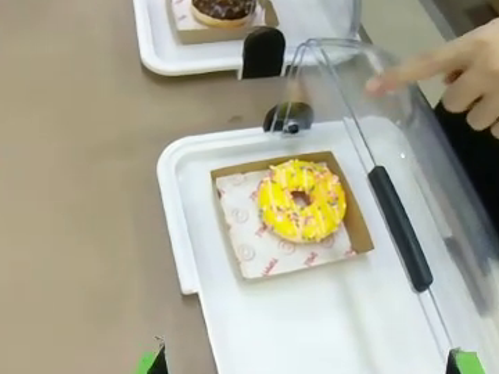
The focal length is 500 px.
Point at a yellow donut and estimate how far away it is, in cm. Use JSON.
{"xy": [307, 220], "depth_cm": 51.7}
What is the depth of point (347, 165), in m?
0.593
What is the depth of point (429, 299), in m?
0.530
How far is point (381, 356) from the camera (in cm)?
49.0
